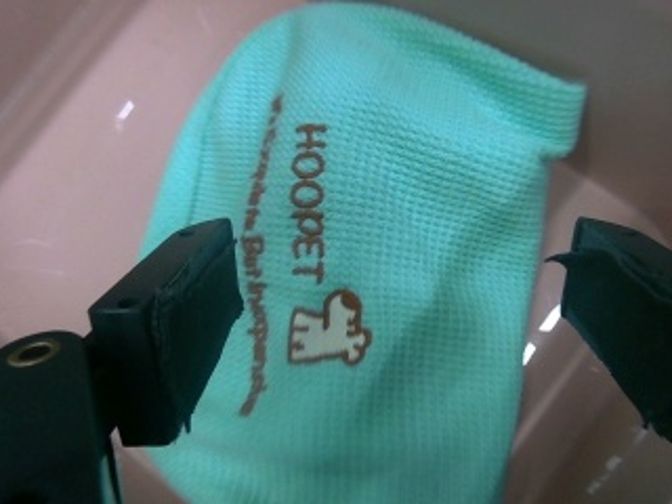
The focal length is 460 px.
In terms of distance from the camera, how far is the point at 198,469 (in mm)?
145

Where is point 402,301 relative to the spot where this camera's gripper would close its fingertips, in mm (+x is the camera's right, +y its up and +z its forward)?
(0, -12, 17)

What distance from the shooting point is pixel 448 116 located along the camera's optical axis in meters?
0.13

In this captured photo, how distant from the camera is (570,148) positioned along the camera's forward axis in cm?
12.4

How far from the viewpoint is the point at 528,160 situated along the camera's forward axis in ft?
0.41

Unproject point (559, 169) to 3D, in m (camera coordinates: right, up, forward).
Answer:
(0.080, 0.030, 0.156)

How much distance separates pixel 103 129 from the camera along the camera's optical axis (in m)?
0.19

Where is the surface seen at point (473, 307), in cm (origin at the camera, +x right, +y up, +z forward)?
(4.0, -1.6, 13.1)

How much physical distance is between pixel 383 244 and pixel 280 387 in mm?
50

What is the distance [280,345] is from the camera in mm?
133

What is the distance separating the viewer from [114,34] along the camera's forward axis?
0.19 m

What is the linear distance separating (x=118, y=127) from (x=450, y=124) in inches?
5.30

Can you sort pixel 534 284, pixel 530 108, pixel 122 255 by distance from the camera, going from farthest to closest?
pixel 122 255 → pixel 534 284 → pixel 530 108

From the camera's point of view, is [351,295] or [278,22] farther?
[278,22]

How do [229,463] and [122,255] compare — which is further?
[122,255]

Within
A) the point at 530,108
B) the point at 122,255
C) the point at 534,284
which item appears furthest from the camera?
the point at 122,255

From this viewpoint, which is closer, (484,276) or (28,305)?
(484,276)

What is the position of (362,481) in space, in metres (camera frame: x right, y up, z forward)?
(0.008, -0.066, 0.130)

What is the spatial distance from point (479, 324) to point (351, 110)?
72 mm

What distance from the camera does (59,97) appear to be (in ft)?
0.64

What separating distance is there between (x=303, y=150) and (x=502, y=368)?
0.09 metres

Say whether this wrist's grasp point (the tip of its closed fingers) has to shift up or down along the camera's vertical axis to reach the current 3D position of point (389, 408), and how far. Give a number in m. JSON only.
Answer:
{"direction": "down", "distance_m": 0.042}

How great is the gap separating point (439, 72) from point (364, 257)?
0.194 feet

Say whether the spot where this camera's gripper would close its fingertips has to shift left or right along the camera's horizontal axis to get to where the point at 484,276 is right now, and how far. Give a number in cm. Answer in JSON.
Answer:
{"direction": "right", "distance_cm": 2.6}

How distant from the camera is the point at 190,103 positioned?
0.604 ft

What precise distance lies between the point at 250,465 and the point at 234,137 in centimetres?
10.3

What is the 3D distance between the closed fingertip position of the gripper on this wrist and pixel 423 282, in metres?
0.02
